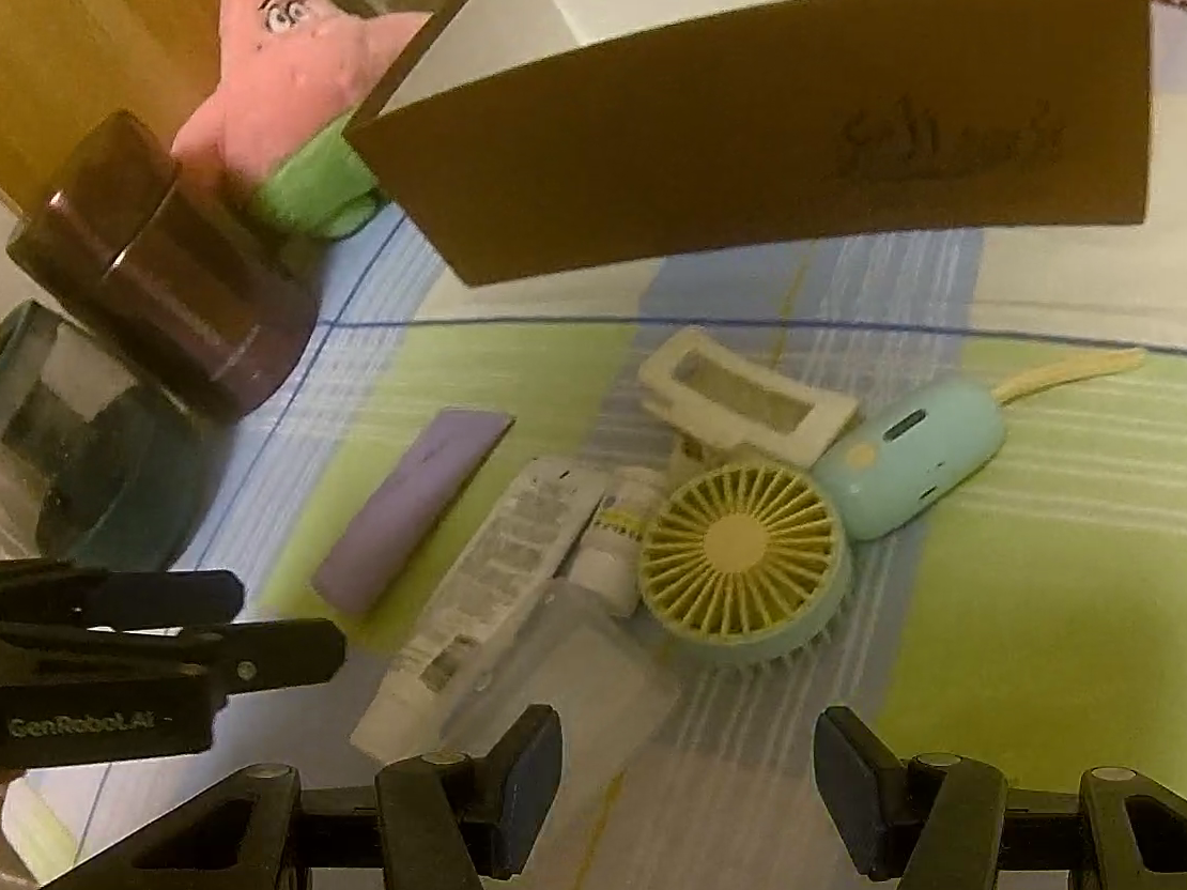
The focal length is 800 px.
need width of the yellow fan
~6.1 cm
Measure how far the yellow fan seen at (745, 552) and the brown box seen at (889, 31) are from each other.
~18.6 cm
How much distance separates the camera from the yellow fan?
~23.7 cm
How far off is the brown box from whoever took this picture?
~23.1 cm
